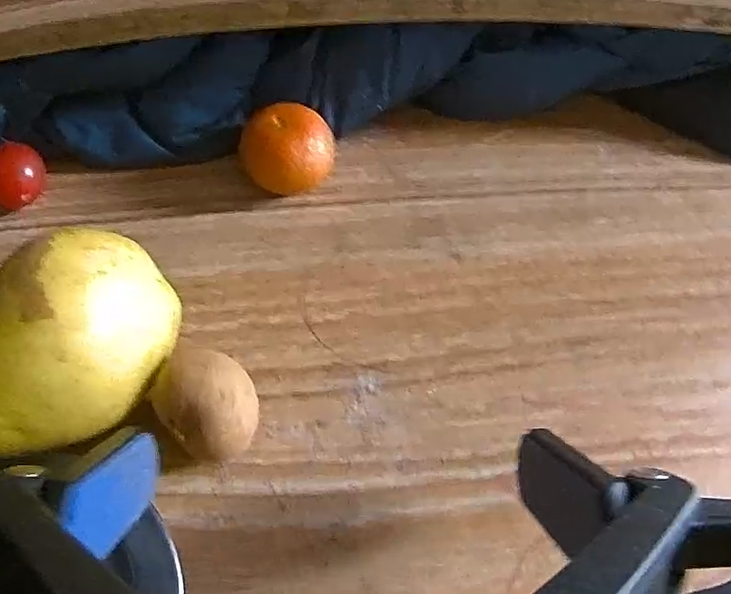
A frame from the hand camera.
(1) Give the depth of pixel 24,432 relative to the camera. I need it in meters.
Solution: 0.149
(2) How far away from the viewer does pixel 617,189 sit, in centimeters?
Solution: 23.9
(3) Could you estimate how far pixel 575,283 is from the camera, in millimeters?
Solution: 214
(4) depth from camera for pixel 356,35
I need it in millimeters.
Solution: 222
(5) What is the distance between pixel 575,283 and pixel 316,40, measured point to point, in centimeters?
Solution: 12.2
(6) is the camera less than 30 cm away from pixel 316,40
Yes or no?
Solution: yes
